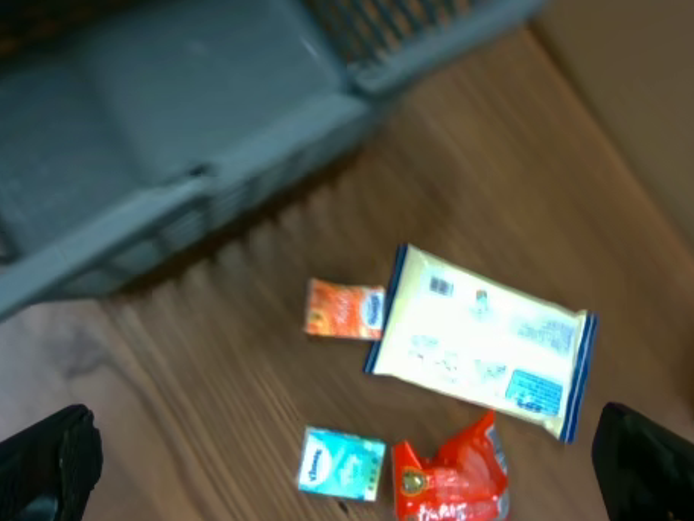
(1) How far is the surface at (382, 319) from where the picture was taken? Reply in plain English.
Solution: Maybe 0.495 metres.
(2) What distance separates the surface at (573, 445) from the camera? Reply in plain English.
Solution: Close to 0.533 metres.
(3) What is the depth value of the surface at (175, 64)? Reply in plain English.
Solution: 0.481 metres or so.
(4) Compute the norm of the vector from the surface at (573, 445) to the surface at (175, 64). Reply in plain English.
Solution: It comes to 0.572 metres.
